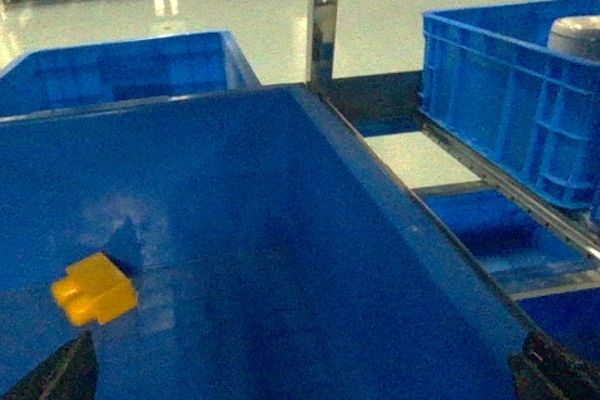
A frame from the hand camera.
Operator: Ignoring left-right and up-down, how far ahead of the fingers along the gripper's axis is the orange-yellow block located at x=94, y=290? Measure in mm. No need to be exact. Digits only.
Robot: 285
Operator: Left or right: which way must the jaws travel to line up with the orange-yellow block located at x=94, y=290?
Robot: left
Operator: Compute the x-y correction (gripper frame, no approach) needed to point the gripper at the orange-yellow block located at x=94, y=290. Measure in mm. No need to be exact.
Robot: left by 149 / down by 189
